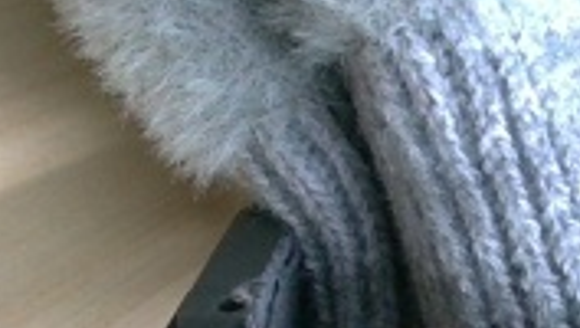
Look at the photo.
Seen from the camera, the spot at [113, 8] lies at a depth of 90mm.
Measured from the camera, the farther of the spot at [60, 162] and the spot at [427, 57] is the spot at [60, 162].
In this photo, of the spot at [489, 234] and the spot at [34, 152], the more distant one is the spot at [34, 152].
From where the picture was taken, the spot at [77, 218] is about 148mm away.
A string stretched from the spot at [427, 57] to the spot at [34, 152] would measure 95mm.
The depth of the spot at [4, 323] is 134mm.
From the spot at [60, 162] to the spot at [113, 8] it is 67mm.
